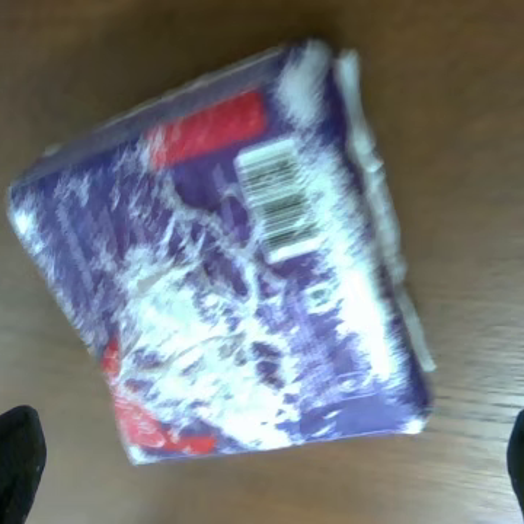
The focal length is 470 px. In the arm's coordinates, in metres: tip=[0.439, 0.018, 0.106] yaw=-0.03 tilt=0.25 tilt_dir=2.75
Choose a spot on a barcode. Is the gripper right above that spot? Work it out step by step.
Barcode: at (281, 204)
Where the gripper would land: (316, 315)
Gap right in the picture ≈ -0.011 m
Gap up in the picture ≈ 0.035 m
Picture right, in the arm's axes = (cos(yaw), sin(yaw)) = (cos(-0.03), sin(-0.03)) = (1.000, -0.030)
Picture up, in the arm's axes = (-sin(yaw), cos(yaw)) = (0.030, 1.000)
Move = gap right * picture right + gap up * picture up = -0.011 * (1.000, -0.030) + 0.035 * (0.030, 1.000) = (-0.010, 0.035) m
Target = tip + move = (0.439, 0.018) + (-0.010, 0.035) = (0.429, 0.053) m
Distance to move = sqrt((-0.010)^2 + 0.035^2) = 0.036 m
Lined up (within 0.02 m)? 0.036 >= 0.02, so no
